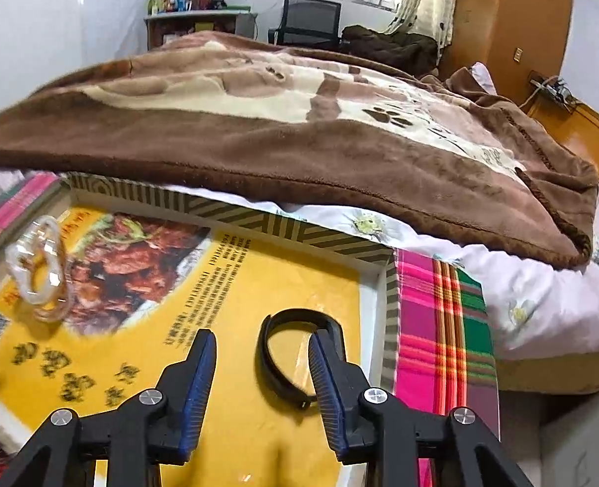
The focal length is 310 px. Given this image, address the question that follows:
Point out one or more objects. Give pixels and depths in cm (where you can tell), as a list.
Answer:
- tray (376, 287): 24.1 cm
- black band (297, 357)

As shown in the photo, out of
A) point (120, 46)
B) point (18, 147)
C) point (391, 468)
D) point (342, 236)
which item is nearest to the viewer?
point (391, 468)

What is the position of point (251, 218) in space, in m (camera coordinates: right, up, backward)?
(-0.039, 0.020, -0.243)

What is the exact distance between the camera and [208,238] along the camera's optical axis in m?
0.251

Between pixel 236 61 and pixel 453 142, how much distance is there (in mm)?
710

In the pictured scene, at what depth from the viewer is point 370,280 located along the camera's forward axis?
0.245 metres

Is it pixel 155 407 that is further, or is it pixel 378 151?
pixel 378 151

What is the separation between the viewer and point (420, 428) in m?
0.068

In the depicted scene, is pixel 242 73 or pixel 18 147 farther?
pixel 242 73

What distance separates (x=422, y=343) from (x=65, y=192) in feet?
1.192

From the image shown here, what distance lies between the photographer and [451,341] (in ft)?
0.714

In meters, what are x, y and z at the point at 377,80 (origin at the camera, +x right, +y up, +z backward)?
(0.361, 0.716, -1.183)

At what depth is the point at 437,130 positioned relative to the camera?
77.0 cm

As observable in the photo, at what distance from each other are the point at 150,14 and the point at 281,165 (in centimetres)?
217.5

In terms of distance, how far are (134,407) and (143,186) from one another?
8.92 inches

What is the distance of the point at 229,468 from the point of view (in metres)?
0.129

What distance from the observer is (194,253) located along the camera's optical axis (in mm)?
236

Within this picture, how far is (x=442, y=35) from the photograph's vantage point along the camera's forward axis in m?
1.687
